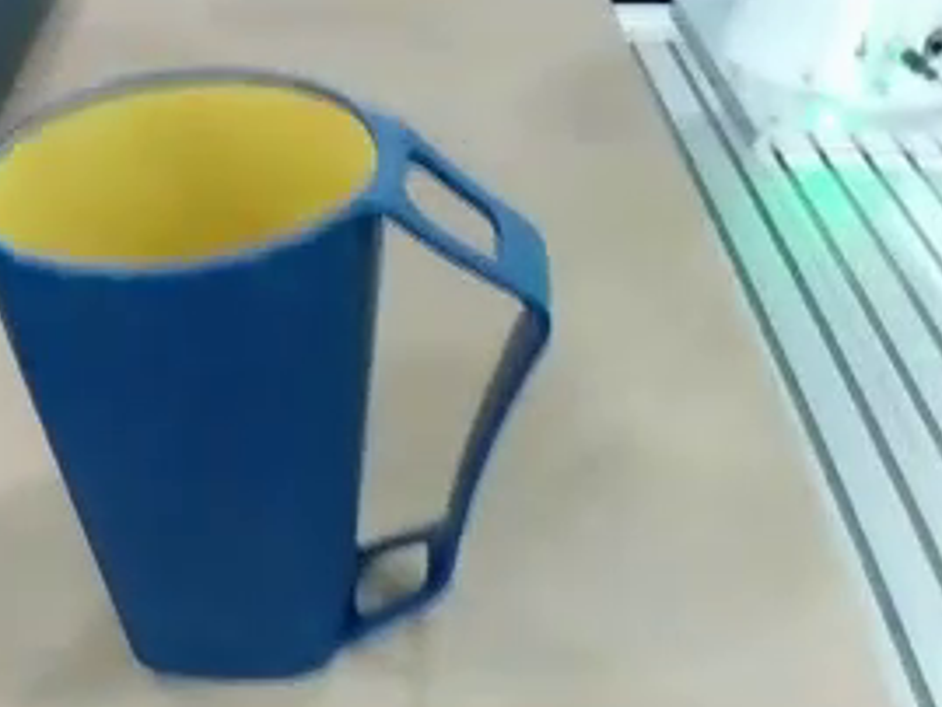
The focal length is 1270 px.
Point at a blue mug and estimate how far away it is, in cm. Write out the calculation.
Position in the image: (148, 218)
Edges: (51, 439), (544, 248)
Size in the image = sqrt((544 - 51)^2 + (439 - 248)^2) = 529 px
Real size: about 10.1 cm
Distance = focal length * real size / size in the image = 1270 * 10.1 / 529 = 24.2 cm
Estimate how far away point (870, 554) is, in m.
0.512
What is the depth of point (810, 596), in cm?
30.4
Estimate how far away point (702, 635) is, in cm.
29.5
